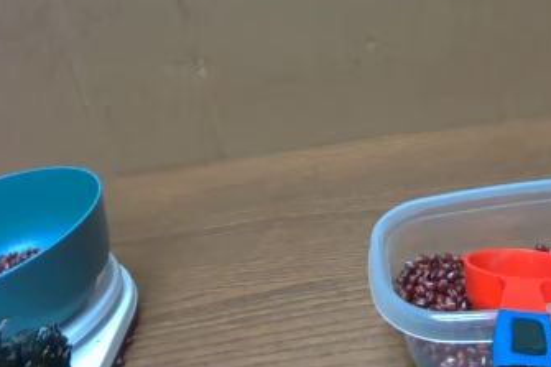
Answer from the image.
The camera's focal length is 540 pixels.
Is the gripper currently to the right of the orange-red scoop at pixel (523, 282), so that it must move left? No
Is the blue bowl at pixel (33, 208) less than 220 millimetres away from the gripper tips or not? No
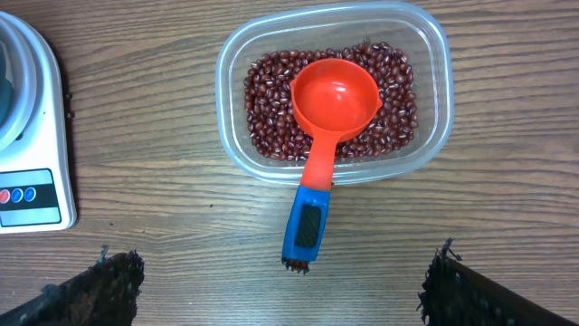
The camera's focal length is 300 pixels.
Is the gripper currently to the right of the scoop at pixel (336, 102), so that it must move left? No
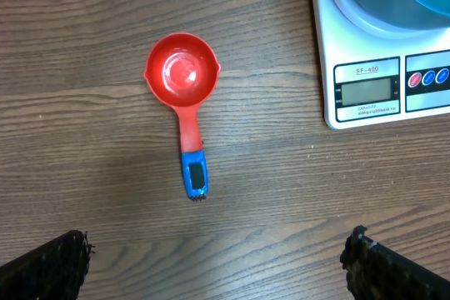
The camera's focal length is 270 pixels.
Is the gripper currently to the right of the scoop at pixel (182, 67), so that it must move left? Yes
